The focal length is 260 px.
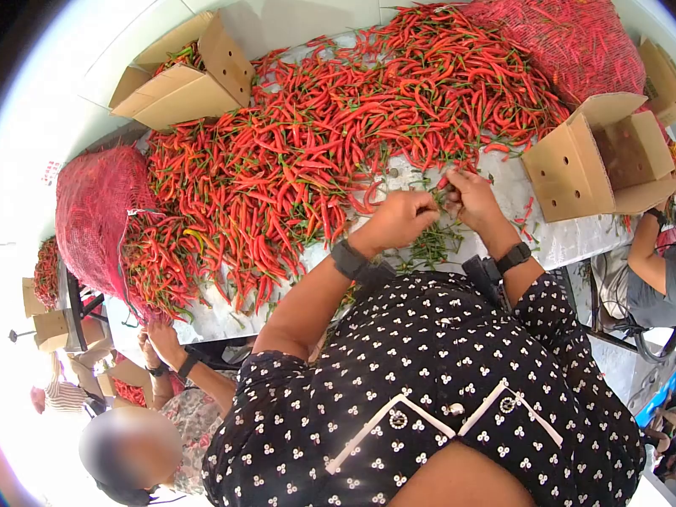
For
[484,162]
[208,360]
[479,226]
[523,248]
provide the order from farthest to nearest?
1. [208,360]
2. [484,162]
3. [479,226]
4. [523,248]

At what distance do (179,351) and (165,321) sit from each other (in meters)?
0.118

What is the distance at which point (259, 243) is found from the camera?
47.3 centimetres

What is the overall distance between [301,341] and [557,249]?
532 mm

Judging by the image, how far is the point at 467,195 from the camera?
344 millimetres

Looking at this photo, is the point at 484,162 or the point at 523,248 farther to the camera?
the point at 484,162

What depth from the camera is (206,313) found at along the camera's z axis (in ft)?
1.782

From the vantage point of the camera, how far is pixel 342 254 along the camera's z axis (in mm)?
346

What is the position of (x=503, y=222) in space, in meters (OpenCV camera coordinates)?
(0.229, -0.047, 0.309)

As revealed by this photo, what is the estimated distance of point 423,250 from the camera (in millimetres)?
448

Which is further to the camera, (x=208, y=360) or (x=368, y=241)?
(x=208, y=360)

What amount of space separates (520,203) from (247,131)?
22.68 inches

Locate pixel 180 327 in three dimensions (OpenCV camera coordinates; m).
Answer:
(-0.410, 0.179, 0.557)

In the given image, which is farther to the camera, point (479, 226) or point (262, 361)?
point (479, 226)

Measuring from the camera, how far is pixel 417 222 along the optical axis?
0.343m

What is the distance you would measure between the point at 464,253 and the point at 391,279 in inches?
6.69

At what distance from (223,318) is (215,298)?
0.160 ft

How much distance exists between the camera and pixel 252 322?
0.513m

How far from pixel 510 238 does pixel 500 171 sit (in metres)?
0.212

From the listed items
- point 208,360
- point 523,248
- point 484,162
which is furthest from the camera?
point 208,360

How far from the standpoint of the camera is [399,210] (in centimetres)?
33.4

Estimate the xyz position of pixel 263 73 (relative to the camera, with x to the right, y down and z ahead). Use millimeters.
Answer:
(-193, -442, 507)

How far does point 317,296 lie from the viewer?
1.119ft
